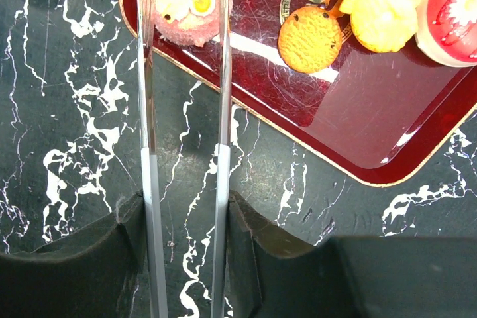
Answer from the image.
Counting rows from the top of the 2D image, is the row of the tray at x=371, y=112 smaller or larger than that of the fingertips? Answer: Smaller
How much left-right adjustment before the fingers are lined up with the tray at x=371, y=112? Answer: Right by 0.135 meters
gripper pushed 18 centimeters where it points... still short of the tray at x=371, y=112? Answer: Nope
